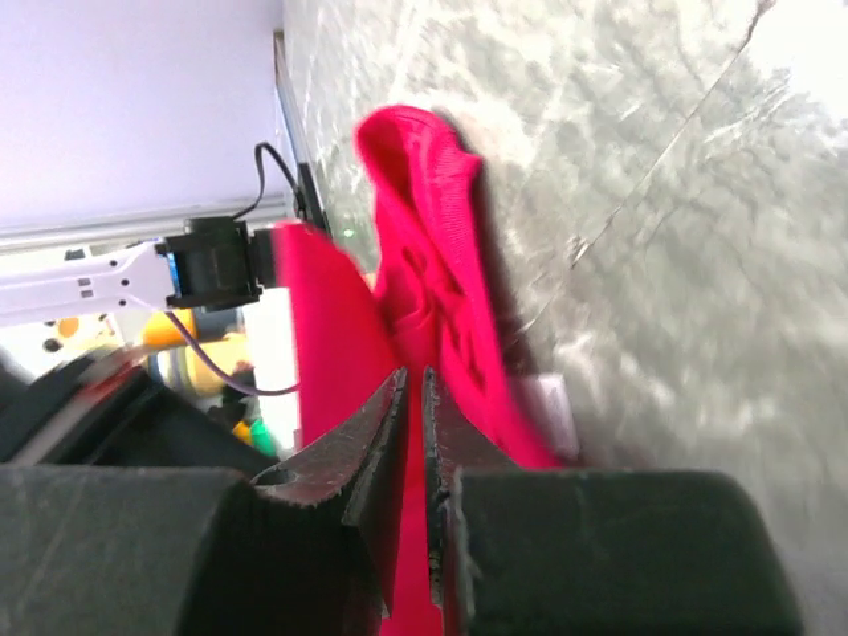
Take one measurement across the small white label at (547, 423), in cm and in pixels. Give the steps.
True size ≈ 2.5 cm
Endpoints: (536, 375), (554, 451)
Size in the image = √((554 − 536)² + (451 − 375)²) = 78 px
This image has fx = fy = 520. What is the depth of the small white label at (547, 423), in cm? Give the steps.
Depth = focal length × true size ÷ size in the image = 520 × 2.5 ÷ 78 = 16.7 cm
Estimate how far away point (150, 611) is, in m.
0.033
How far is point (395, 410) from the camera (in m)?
0.127
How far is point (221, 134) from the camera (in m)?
0.741
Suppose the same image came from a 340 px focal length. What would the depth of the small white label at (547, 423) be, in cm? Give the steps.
Depth = focal length × true size ÷ size in the image = 340 × 2.5 ÷ 78 = 10.9 cm
